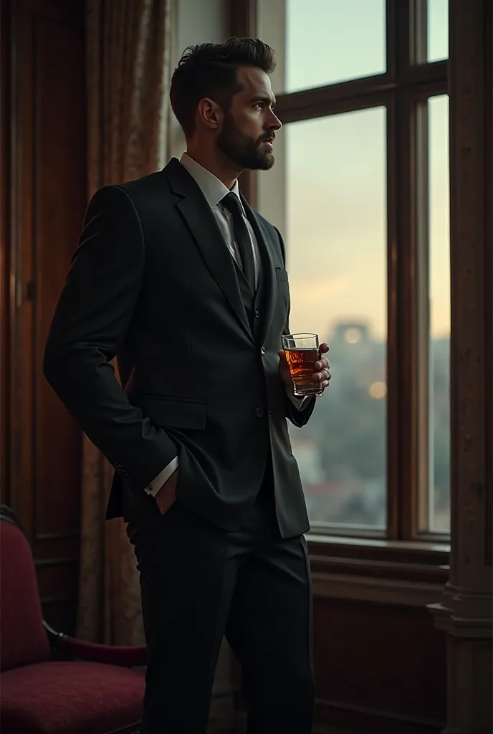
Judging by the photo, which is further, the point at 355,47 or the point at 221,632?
the point at 355,47

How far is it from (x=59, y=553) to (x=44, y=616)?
24 centimetres

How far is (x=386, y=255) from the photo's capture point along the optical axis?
330cm

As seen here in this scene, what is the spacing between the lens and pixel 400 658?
308 cm

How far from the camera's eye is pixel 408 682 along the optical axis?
3061 mm

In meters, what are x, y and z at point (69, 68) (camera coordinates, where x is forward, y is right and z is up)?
(3.59, -0.69, 1.17)

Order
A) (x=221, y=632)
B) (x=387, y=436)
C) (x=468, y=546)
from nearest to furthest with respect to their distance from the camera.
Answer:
1. (x=221, y=632)
2. (x=468, y=546)
3. (x=387, y=436)

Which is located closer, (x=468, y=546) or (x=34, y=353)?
(x=468, y=546)

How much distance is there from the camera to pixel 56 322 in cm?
183

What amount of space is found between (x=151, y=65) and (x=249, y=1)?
1.65 feet

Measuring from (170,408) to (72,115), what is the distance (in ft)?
7.00

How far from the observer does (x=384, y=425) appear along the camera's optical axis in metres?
3.34

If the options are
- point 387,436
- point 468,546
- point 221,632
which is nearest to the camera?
point 221,632

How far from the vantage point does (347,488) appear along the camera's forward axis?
11.2ft

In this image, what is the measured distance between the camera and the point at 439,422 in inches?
127

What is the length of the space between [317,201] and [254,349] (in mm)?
1757

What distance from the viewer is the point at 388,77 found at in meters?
3.28

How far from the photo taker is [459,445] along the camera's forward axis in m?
2.66

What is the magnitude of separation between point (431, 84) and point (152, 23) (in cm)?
108

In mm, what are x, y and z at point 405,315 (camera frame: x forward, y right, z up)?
(3250, 565, 182)

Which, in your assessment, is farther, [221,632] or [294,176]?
[294,176]

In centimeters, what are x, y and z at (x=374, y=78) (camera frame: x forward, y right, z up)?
(332, 46, 105)

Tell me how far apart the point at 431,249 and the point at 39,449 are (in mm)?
1630
